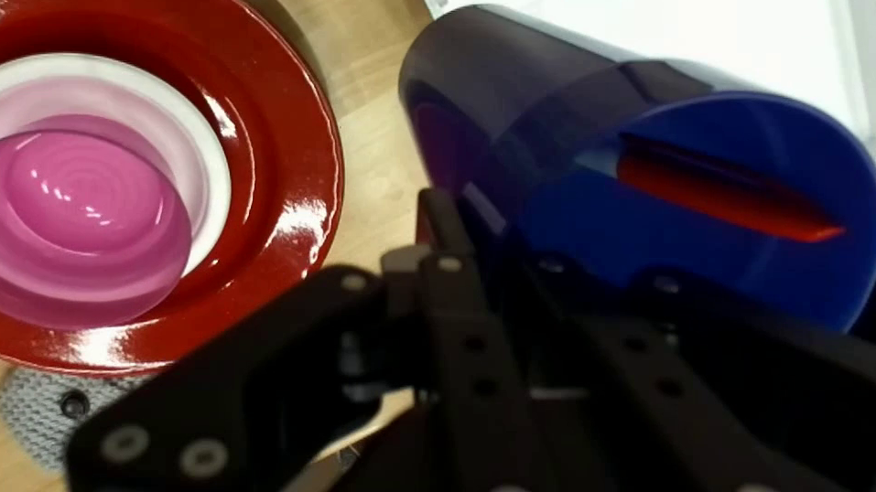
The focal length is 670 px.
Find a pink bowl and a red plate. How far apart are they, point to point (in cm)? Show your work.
Pink bowl: pixel (66, 199), depth ≈ 37.0 cm
Red plate: pixel (286, 135), depth ≈ 35.7 cm
Gap across the image ≈ 12.7 cm
Depth gap = 37.0 - 35.7 = 1.3 cm
Total distance = √(gap across the image² + depth gap²) = √(12.7² + 1.3²) = 12.8 cm
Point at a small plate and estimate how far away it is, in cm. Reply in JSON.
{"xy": [218, 181], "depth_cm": 36.3}
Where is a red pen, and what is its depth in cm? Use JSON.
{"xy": [730, 199], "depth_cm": 17.0}
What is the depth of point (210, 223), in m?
0.373
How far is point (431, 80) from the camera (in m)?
0.227
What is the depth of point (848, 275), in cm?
15.8
